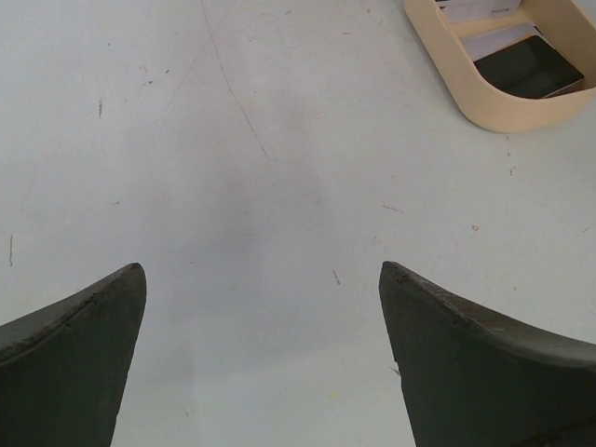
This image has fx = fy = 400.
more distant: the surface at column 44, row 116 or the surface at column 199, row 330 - the surface at column 44, row 116
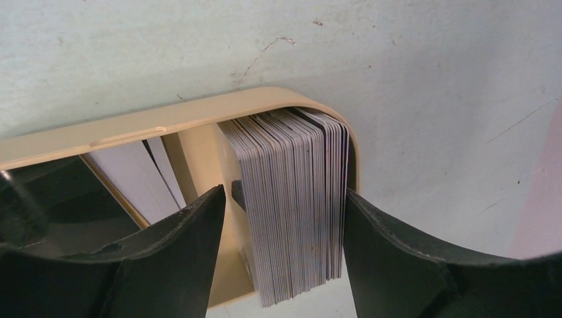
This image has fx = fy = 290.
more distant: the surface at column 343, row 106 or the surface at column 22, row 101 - the surface at column 343, row 106
